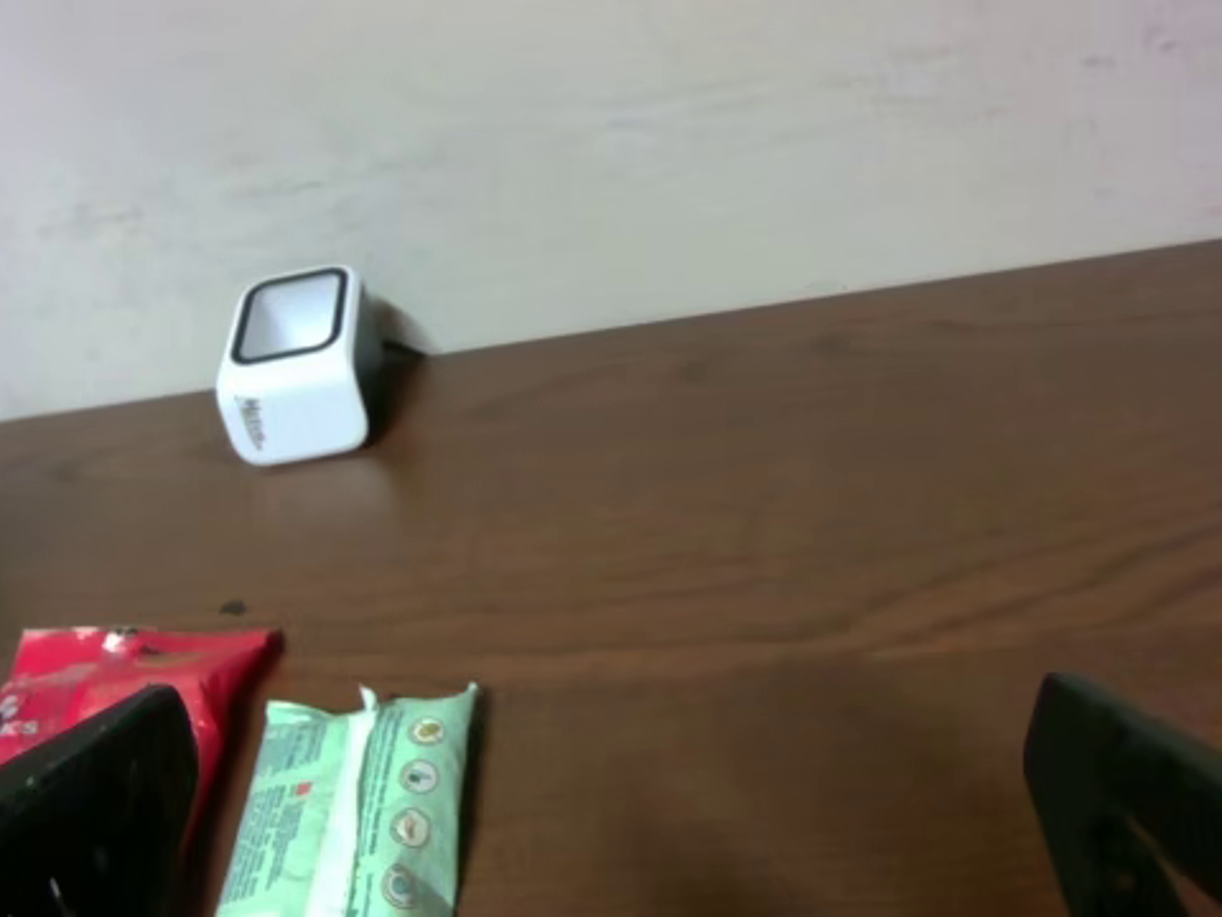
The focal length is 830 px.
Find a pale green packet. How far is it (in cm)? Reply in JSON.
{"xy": [347, 829], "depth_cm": 25.3}
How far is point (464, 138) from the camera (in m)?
0.55
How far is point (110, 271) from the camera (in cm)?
61.0
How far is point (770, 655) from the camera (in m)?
0.32
